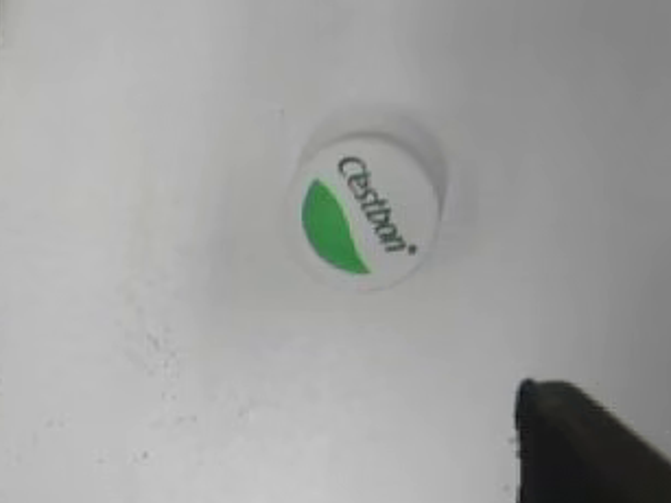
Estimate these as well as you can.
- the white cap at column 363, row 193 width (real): 2.9 cm
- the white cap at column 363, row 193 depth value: 20.8 cm
